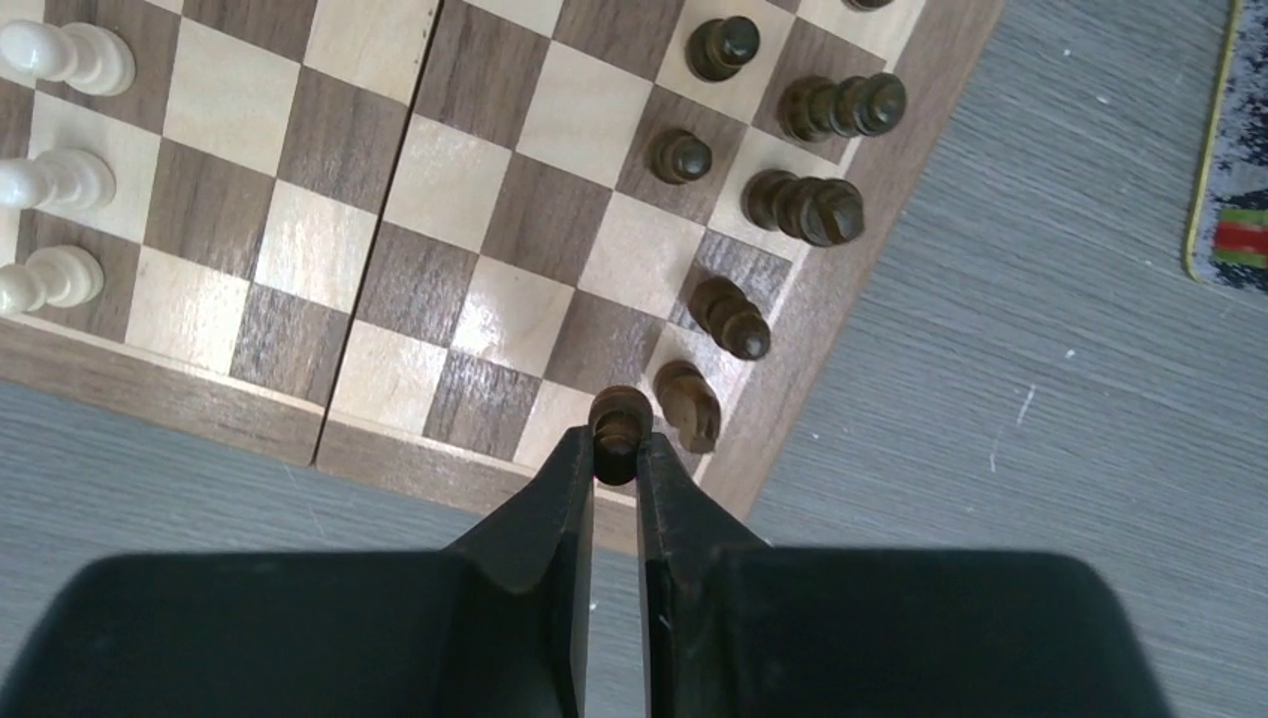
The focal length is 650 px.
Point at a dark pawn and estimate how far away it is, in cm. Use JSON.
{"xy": [724, 313], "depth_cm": 17.5}
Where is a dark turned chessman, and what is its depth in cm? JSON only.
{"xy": [808, 208], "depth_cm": 14.8}
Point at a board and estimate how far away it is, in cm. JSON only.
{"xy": [543, 253], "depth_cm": 19.0}
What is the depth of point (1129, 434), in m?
0.263
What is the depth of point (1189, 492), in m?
0.276
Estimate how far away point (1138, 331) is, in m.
0.247
